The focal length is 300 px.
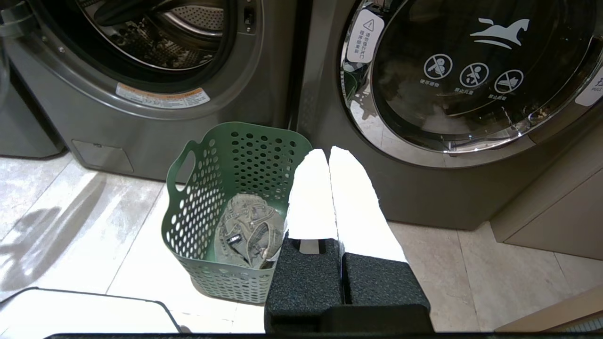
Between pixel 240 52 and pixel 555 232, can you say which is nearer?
pixel 240 52

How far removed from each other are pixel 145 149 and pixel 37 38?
35.4 cm

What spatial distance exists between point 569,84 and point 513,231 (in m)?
0.565

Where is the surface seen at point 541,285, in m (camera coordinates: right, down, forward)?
(0.757, 0.374, 0.960)

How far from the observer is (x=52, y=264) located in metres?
0.821

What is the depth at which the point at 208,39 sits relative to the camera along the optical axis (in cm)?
115.4

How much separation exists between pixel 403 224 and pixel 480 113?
47.9cm

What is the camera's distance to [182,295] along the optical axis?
808 millimetres

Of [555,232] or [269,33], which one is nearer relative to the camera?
[269,33]

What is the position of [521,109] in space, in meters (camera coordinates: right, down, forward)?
(0.491, -0.133, 0.682)

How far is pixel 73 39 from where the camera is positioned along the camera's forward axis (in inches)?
28.57

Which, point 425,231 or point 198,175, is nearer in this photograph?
point 198,175

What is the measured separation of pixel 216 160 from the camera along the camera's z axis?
2.782 ft

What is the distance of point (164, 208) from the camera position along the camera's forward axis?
3.192 feet

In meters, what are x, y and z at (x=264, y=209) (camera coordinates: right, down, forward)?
(-0.117, 0.122, 0.915)

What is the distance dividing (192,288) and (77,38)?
0.692 metres

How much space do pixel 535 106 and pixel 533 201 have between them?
1.292 feet

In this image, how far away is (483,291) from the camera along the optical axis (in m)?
0.924

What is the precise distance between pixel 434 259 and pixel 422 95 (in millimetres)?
570

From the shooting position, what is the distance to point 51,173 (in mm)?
1006

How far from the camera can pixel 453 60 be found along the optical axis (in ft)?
1.962
